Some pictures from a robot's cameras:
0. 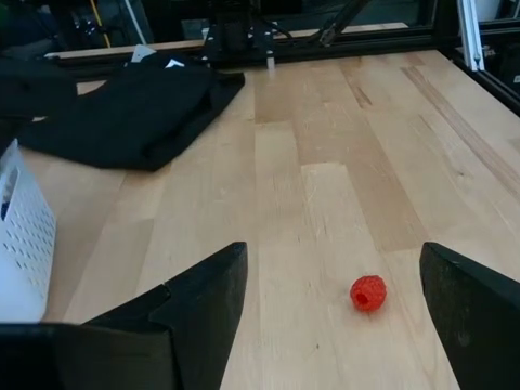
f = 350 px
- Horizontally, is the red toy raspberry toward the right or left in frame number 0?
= right
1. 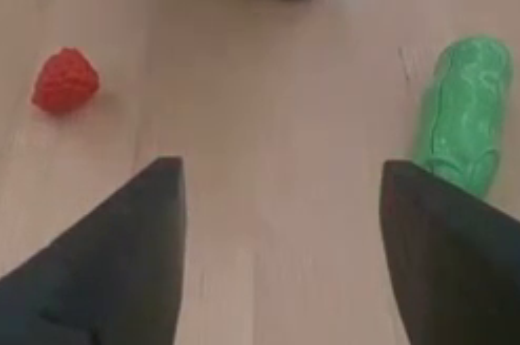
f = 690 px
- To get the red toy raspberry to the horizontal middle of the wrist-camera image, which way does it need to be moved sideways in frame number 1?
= right
